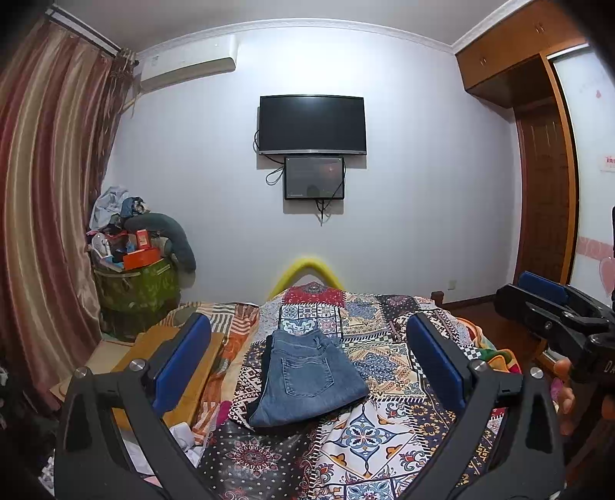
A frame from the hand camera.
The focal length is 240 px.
Looking at pixel column 311, row 67 and pixel column 236, row 419, the camera sits closer to pixel column 236, row 419.
Looking at pixel column 191, row 387 and pixel column 372, row 429, the camera sits closer to pixel column 372, row 429.
Looking at pixel column 368, row 282 and pixel column 333, row 291, the camera sits closer to pixel column 333, row 291.
The z-distance from the camera to pixel column 472, row 102 is 142 cm.
The actual distance between pixel column 191, row 387 and pixel column 368, row 282 is close to 145 cm.
